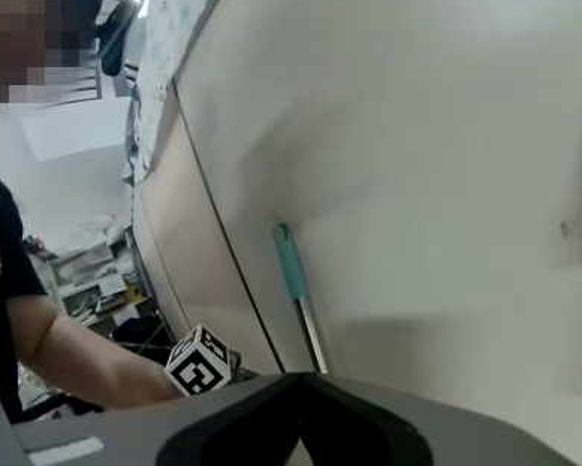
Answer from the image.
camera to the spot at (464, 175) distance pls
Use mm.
It's 133 millimeters away.
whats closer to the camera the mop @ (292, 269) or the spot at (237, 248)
The mop @ (292, 269) is nearer the lens.
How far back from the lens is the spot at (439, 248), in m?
About 0.159 meters from the camera.
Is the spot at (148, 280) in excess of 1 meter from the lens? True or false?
True.
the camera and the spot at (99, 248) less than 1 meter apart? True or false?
False.
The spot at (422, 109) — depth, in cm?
14.2 centimeters from the camera.
